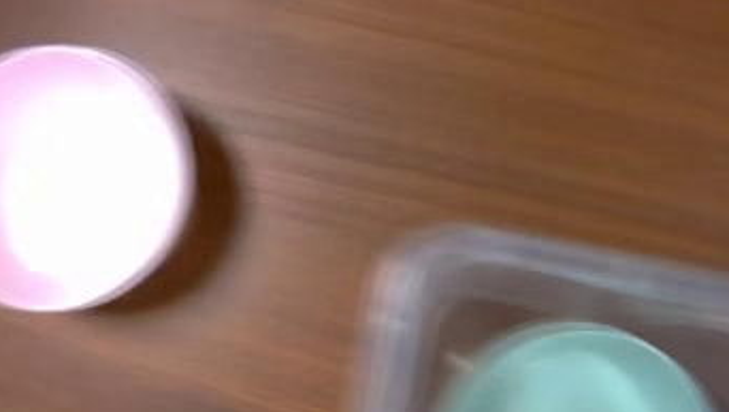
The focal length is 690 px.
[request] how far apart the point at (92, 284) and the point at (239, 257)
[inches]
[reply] 3.0
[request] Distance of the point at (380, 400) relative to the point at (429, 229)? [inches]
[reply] 3.5
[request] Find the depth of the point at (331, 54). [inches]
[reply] 14.2
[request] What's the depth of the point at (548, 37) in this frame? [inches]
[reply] 13.8
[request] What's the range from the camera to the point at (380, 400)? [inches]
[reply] 13.3
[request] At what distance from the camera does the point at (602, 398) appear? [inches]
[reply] 12.8
